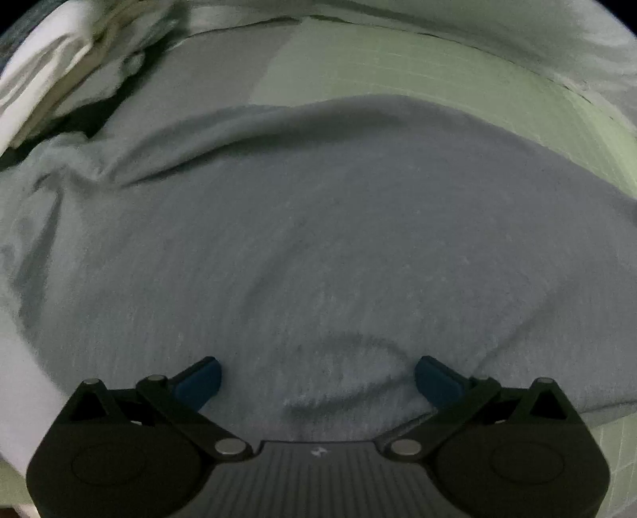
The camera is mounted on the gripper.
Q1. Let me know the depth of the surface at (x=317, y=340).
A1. 149 millimetres.

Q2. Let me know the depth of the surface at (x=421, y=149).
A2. 193 millimetres.

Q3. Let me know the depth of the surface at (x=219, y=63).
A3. 260 millimetres.

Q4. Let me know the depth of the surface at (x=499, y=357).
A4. 146 millimetres.

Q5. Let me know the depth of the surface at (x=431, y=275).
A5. 162 millimetres.

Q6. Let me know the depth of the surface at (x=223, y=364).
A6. 146 millimetres.

